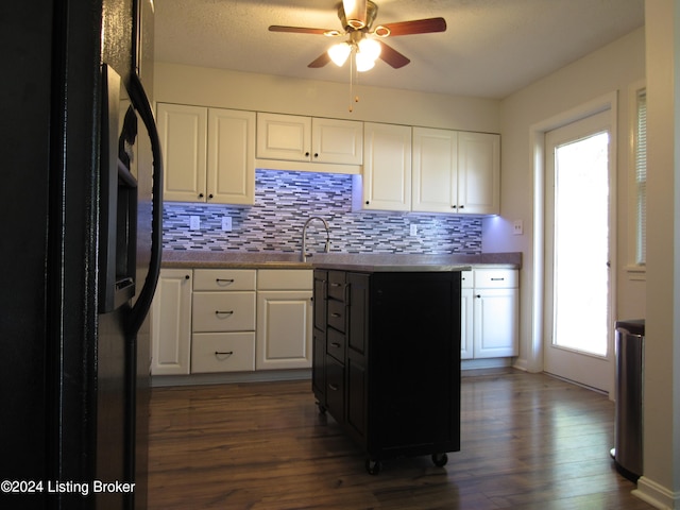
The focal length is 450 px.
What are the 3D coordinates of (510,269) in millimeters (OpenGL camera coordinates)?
(1474, -124, -3852)

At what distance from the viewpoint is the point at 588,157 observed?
3.32 metres

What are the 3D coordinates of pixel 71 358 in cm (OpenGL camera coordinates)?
(-34, -13, -56)

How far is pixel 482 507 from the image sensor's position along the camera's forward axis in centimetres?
162

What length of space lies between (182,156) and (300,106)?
1048 millimetres

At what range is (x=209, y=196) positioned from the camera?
11.6 ft

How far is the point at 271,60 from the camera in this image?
3408 millimetres

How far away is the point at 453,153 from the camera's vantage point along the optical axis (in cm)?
410

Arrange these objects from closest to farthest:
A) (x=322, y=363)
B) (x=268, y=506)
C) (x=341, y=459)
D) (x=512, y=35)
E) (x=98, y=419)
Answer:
(x=98, y=419), (x=268, y=506), (x=341, y=459), (x=322, y=363), (x=512, y=35)

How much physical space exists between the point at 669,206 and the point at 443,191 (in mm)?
2451

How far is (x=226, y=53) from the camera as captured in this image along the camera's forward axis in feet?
10.9

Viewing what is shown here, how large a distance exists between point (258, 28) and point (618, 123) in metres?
2.47

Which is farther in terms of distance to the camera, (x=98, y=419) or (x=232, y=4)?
(x=232, y=4)

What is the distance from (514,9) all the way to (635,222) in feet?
4.97

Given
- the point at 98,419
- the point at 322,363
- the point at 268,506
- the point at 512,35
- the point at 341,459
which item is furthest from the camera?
the point at 512,35

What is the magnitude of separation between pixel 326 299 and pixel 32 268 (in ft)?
6.40

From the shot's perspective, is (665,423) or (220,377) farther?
(220,377)

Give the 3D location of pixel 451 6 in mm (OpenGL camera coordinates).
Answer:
(660, 1475, -2650)

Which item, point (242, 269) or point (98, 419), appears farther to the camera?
point (242, 269)

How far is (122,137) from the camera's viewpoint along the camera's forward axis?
687 millimetres

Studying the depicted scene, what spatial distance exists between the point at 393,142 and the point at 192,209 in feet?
5.98

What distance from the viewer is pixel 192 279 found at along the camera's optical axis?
10.5 ft

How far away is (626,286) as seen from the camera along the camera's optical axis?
2885 mm
